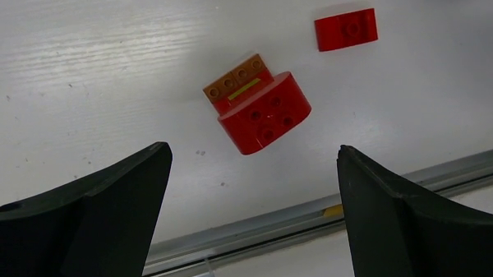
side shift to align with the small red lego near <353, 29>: right: 3.6 inches
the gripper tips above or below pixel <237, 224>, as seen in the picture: above
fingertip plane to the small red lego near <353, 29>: 7.2 inches
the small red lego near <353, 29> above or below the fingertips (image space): above
